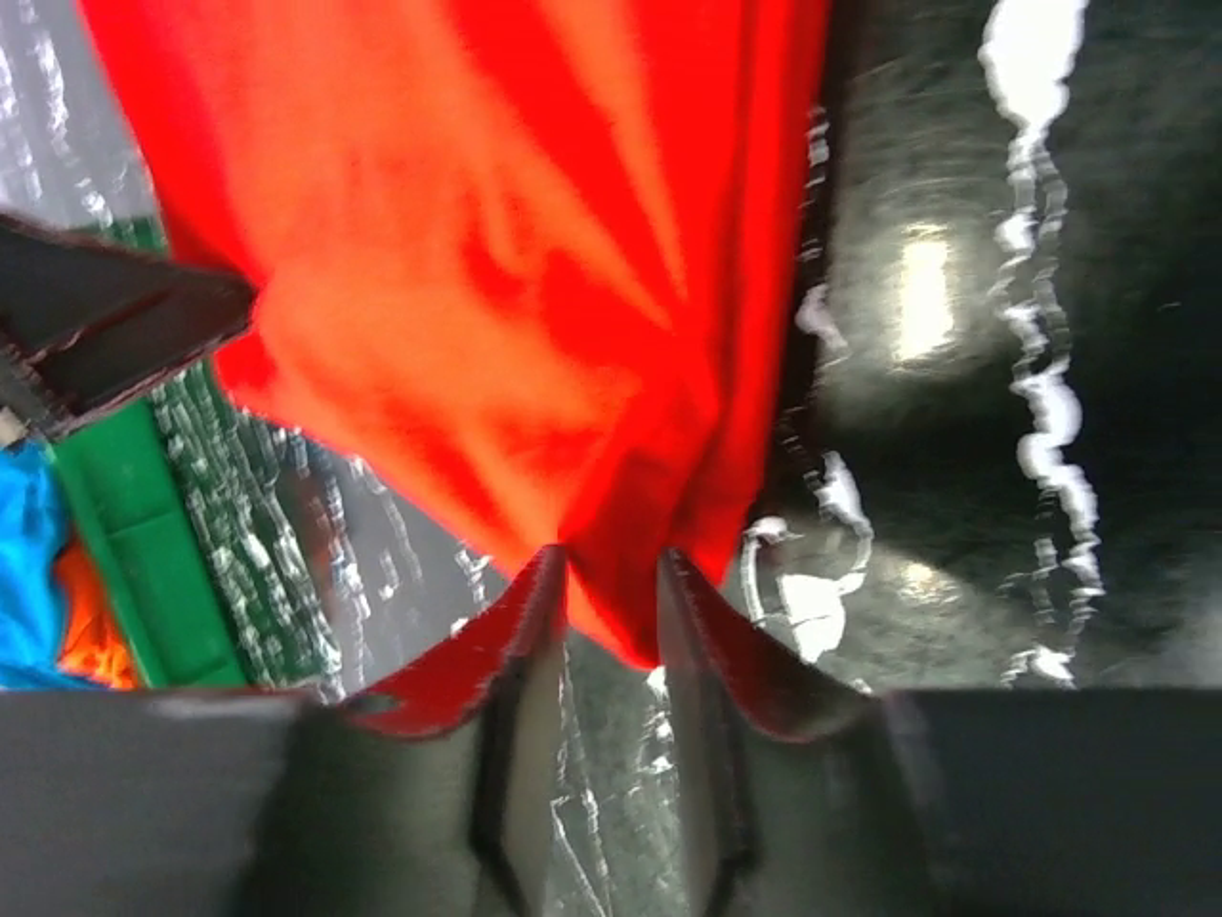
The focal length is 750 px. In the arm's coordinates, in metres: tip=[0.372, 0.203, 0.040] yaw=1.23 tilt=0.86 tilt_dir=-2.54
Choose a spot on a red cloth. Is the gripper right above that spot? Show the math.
Red cloth: at (510, 218)
Where the gripper would land: (627, 554)
Gap right in the picture ≈ -0.044 m
Gap up in the picture ≈ 0.062 m
Picture right, in the arm's axes = (cos(yaw), sin(yaw)) = (cos(1.23), sin(1.23)) = (0.334, 0.942)
Picture up, in the arm's axes = (-sin(yaw), cos(yaw)) = (-0.942, 0.334)
Move = gap right × picture right + gap up × picture up = -0.044 × (0.334, 0.942) + 0.062 × (-0.942, 0.334) = (-0.073, -0.021) m
New position = tip + move = (0.372, 0.203) + (-0.073, -0.021) = (0.299, 0.182) m
Length of the move = √((-0.073)² + (-0.021)²) = 0.076 m
Lined up (within 0.02 m)? 0.076 ≥ 0.02, so no
